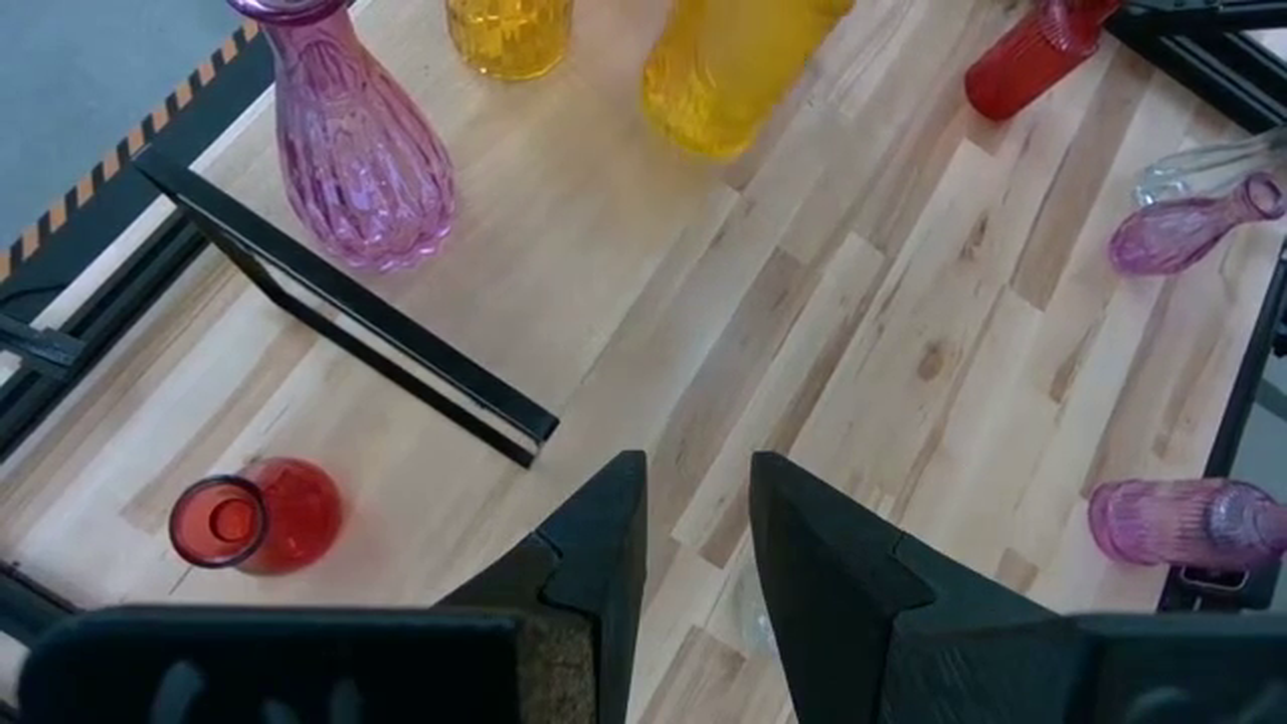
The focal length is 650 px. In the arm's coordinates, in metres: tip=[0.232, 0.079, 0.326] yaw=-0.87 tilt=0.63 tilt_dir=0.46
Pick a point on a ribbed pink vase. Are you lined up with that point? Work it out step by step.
Ribbed pink vase: pixel (364, 153)
Spot straight below the gripper: (577, 524)
Gap right in the image: about -0.096 m
Gap up in the image: about 0.127 m
Image right, in the arm's axes = (cos(yaw), sin(yaw)) = (cos(-0.87), sin(-0.87)) = (0.645, -0.764)
Image up, in the arm's axes = (-sin(yaw), cos(yaw)) = (0.764, 0.645)
Move = gap right * image right + gap up * image up = -0.096 * (0.645, -0.764) + 0.127 * (0.764, 0.645) = (0.035, 0.155) m
Target = tip + move = (0.232, 0.079) + (0.035, 0.155) = (0.267, 0.234) m
Length of the move = sqrt(0.035^2 + 0.155^2) = 0.159 m
Lined up (within 0.02 m)? 0.159 >= 0.02, so no
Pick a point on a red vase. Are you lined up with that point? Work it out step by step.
Red vase: pixel (256, 515)
Spot straight below the gripper: (577, 524)
Gap right in the image: about -0.161 m
Gap up in the image: about 0.000 m
Image right, in the arm's axes = (cos(yaw), sin(yaw)) = (cos(-0.87), sin(-0.87)) = (0.645, -0.764)
Image up, in the arm's axes = (-sin(yaw), cos(yaw)) = (0.764, 0.645)
Move = gap right * image right + gap up * image up = -0.161 * (0.645, -0.764) + 0.000 * (0.764, 0.645) = (-0.104, 0.123) m
Target = tip + move = (0.232, 0.079) + (-0.104, 0.123) = (0.128, 0.202) m
Length of the move = sqrt((-0.104)^2 + 0.123^2) = 0.161 m
Lined up (within 0.02 m)? 0.161 >= 0.02, so no
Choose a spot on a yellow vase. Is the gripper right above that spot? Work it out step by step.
Yellow vase: pixel (511, 33)
Spot straight below the gripper: (577, 524)
Gap right in the image: about -0.049 m
Gap up in the image: about 0.218 m
Image right, in the arm's axes = (cos(yaw), sin(yaw)) = (cos(-0.87), sin(-0.87)) = (0.645, -0.764)
Image up, in the arm's axes = (-sin(yaw), cos(yaw)) = (0.764, 0.645)
Move = gap right * image right + gap up * image up = -0.049 * (0.645, -0.764) + 0.218 * (0.764, 0.645) = (0.135, 0.178) m
Target = tip + move = (0.232, 0.079) + (0.135, 0.178) = (0.367, 0.257) m
Length of the move = sqrt(0.135^2 + 0.178^2) = 0.223 m
Lined up (within 0.02 m)? 0.223 >= 0.02, so no
